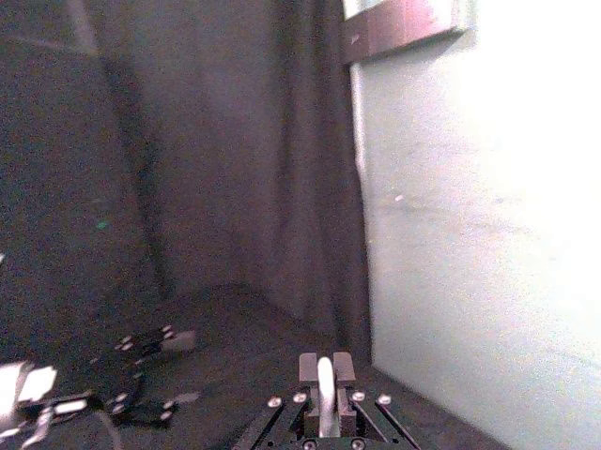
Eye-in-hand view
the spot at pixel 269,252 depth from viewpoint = 901 mm
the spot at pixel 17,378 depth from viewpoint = 329 mm
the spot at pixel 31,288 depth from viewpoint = 707 mm
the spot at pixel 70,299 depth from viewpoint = 743 mm
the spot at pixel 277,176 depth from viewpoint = 862 mm
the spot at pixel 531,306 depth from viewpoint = 631 mm
